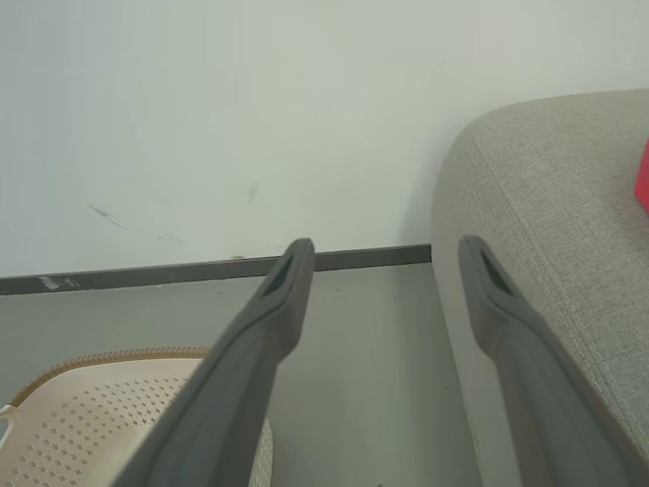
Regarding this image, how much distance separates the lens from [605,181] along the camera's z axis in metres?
0.24

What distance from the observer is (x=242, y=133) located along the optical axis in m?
0.52

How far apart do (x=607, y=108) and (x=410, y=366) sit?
41.6 centimetres

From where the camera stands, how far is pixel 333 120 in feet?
1.62

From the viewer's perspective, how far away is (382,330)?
593 mm

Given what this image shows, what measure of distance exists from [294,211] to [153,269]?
31.8 centimetres

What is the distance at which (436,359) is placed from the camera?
1.771ft

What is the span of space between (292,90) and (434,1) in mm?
198

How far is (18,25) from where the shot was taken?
44.1cm

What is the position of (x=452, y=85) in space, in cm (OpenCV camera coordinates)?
(16.5, -20.4, 44.4)

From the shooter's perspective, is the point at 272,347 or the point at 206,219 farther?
the point at 206,219

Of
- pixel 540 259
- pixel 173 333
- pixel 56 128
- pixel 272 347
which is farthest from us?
pixel 173 333

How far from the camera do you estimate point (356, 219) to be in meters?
0.62

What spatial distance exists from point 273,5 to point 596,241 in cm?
40.0

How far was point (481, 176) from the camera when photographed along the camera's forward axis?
33.0 centimetres

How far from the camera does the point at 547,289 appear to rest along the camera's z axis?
0.718ft

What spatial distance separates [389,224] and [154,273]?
1.519ft

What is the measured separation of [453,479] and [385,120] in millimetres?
466

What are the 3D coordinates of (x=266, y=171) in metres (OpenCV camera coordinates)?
(-0.086, -0.110, 0.561)

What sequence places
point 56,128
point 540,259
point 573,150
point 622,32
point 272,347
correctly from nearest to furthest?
point 272,347 → point 540,259 → point 573,150 → point 622,32 → point 56,128

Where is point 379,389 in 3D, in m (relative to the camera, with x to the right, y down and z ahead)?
(0.082, 0.212, 0.522)

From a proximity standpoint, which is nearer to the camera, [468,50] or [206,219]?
[468,50]

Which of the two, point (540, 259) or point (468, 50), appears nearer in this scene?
point (540, 259)
